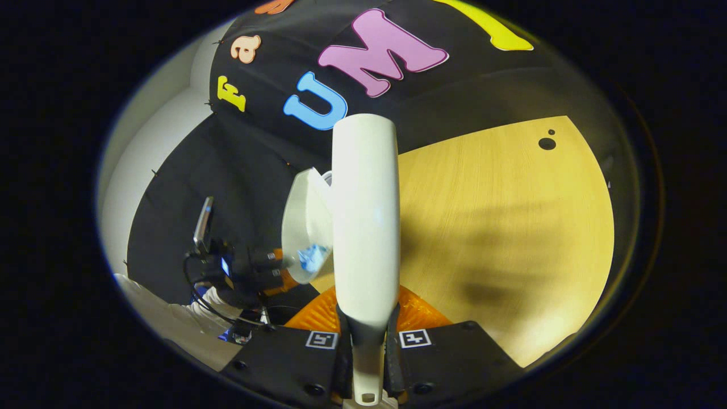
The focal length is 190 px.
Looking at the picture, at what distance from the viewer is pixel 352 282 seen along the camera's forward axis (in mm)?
94

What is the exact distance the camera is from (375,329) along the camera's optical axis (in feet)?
0.311

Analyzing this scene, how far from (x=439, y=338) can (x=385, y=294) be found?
4.1 cm

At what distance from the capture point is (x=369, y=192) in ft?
0.295

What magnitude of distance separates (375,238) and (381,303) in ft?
0.138

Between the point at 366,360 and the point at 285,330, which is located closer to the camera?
the point at 285,330

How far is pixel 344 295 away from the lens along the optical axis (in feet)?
0.316

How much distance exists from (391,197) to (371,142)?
35mm

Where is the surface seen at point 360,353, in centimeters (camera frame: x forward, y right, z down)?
(9.8, 0.1, 10.1)

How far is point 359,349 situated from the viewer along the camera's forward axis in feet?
0.320

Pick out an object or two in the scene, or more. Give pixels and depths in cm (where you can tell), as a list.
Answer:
- wooden table (500, 227)
- white broom (364, 216): 9.0 cm
- dustpan (304, 227)

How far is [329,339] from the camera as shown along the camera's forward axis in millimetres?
66

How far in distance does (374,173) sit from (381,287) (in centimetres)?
6.7

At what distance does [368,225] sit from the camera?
3.58 inches

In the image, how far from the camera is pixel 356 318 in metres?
0.095

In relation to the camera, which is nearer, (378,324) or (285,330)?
(285,330)

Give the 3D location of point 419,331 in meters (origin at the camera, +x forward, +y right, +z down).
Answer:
(0.069, 0.028, 0.057)
